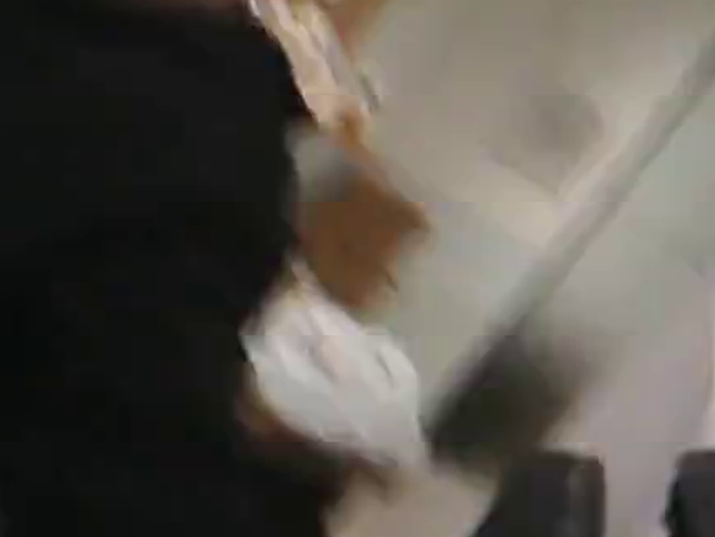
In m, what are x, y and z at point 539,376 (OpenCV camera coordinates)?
(0.441, 0.265, 3.646)

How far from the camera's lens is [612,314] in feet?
12.04

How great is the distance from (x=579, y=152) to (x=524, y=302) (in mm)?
394

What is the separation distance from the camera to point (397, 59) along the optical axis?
11.371 feet

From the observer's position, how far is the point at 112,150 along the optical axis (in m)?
0.76

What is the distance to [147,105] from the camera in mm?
774

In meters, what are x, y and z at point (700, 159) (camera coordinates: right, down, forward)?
(0.855, -0.275, 3.669)

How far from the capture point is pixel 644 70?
3.63 m

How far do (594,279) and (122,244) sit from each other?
2.99 metres

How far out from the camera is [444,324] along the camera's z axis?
11.869 ft

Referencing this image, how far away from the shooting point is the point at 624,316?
12.056 ft

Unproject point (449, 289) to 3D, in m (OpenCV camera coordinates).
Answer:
(0.218, 0.051, 3.601)

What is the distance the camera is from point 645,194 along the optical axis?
3.65 metres

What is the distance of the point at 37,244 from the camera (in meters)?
0.74
